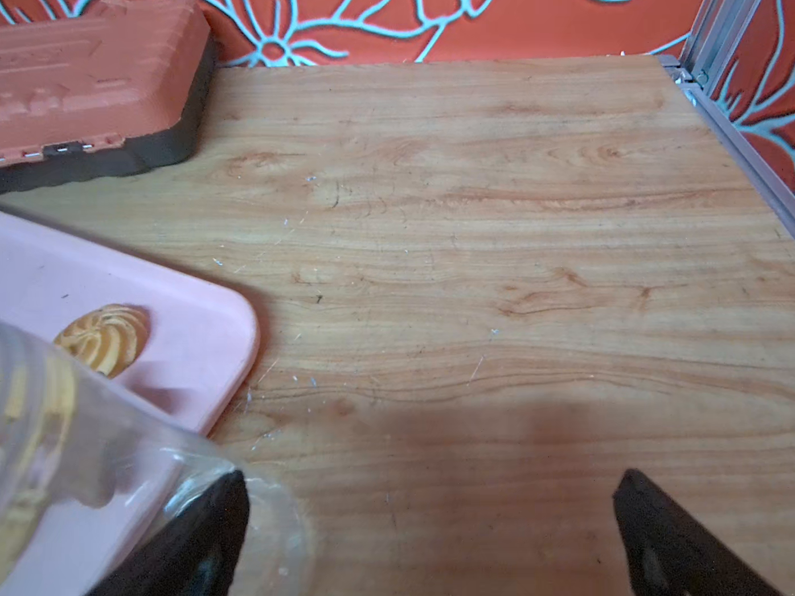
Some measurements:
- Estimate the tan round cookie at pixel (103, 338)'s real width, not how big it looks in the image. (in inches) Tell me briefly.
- Somewhere near 1.3 in.
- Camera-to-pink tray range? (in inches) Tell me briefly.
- Roughly 9.2 in.
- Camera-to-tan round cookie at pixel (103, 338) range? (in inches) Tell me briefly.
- Close to 7.2 in.
